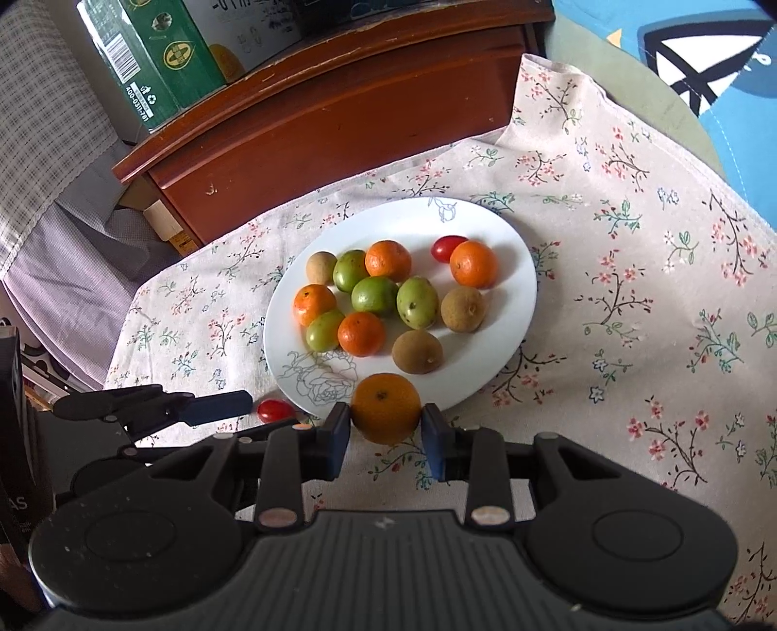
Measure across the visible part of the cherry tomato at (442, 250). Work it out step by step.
Real size ≈ 2.3 cm
Opposite edges: (435, 259), (456, 235)
Size in the image = √((456 - 435)² + (259 - 235)²) = 32 px
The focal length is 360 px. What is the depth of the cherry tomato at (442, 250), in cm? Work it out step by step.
Depth = focal length · real size / size in the image = 360 · 2.3 / 32 = 25.9 cm
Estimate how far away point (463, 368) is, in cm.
20.5
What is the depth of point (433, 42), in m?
0.254
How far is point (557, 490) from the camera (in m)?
0.062
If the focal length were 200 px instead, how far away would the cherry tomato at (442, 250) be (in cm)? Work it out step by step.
Depth = focal length · real size / size in the image = 200 · 2.3 / 32 = 14.4 cm
